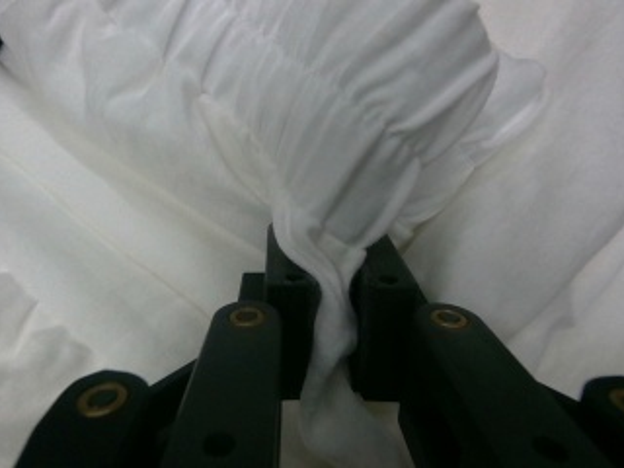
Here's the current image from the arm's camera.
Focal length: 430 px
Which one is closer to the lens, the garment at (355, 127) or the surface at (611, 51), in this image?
the garment at (355, 127)

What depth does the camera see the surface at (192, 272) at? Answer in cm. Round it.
11 cm

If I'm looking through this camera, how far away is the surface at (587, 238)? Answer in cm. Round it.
12 cm

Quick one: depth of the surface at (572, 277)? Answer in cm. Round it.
12 cm

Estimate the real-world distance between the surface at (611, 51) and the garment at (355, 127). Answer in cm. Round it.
12 cm

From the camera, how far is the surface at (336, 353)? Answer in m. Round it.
0.08 m

